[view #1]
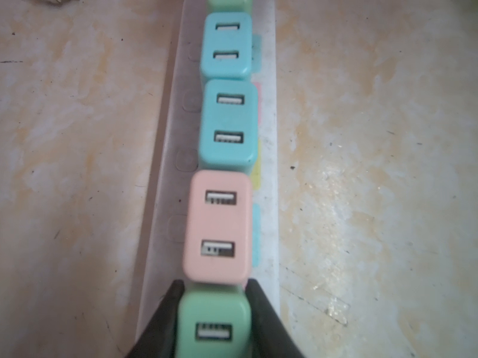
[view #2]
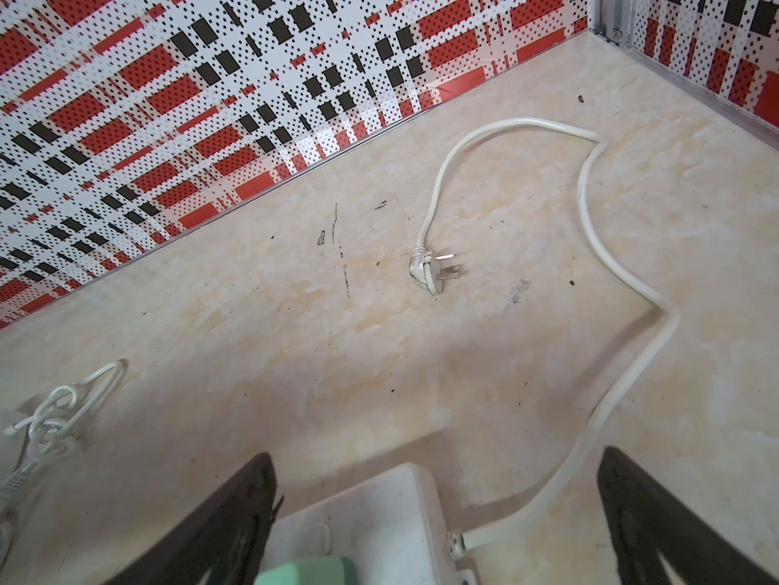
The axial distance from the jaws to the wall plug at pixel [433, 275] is 7 inches.
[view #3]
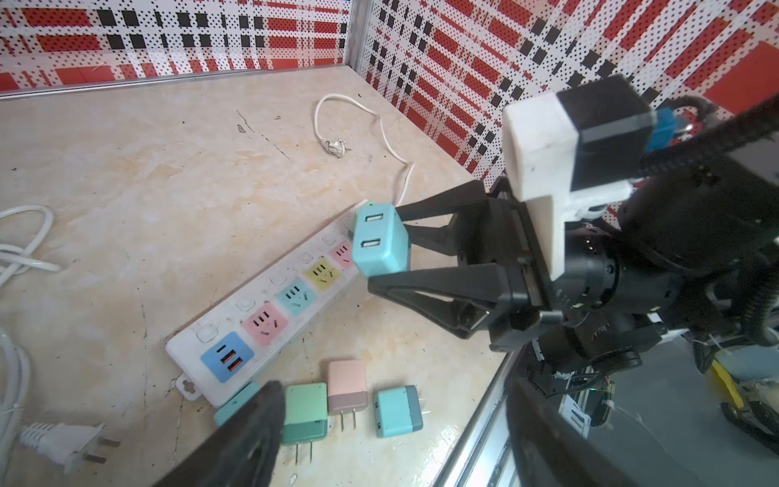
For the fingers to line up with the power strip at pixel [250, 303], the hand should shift 6 inches left.
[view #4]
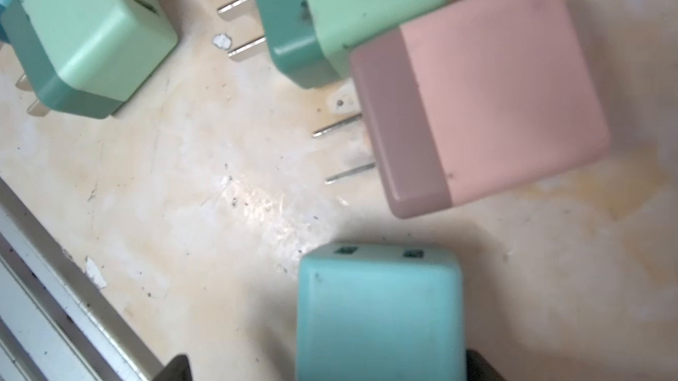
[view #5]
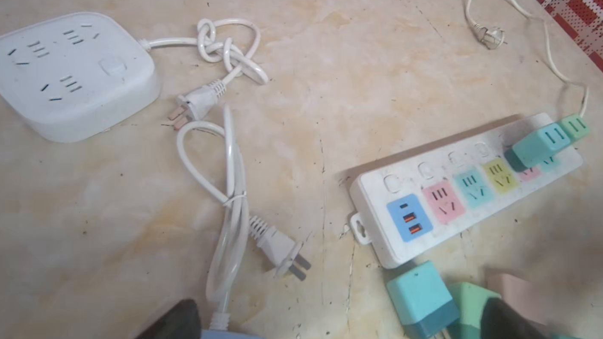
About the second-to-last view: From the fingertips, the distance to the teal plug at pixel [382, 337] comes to 1 inch.
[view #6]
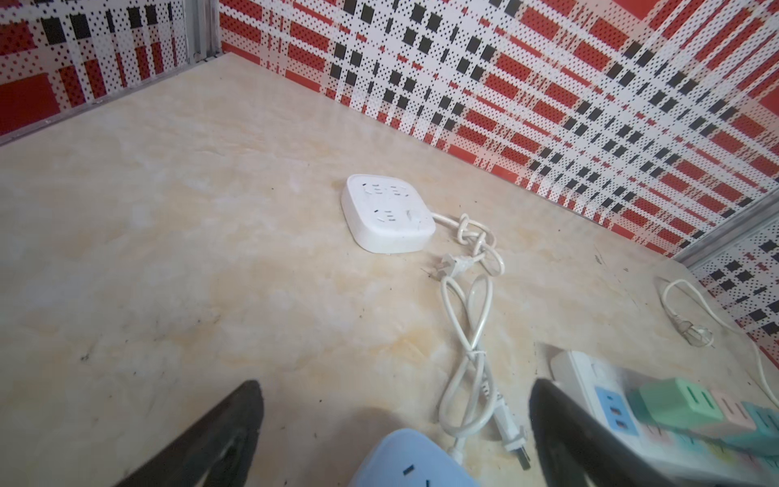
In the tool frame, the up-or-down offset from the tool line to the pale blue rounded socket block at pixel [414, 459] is 4 inches down.
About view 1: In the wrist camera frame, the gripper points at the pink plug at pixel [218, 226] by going up.
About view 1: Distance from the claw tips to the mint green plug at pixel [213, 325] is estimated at 1 inch.
